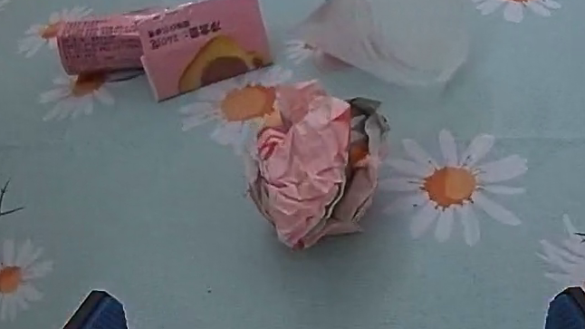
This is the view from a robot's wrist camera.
### Which has fewer pixel columns between it and the image's right edge: the pink roll-shaped packet at (96, 40) or the crumpled pink wrapper ball?
the crumpled pink wrapper ball

### Quick one: tapping the crumpled pink wrapper ball to move it nearer the pink roll-shaped packet at (96, 40). left or right side, as seen in the image?
right

### Sorting the pink roll-shaped packet at (96, 40) and the crumpled pink wrapper ball by pixel row counted from the top, smallest first, which ends up first in the list: the pink roll-shaped packet at (96, 40) or the crumpled pink wrapper ball?
the pink roll-shaped packet

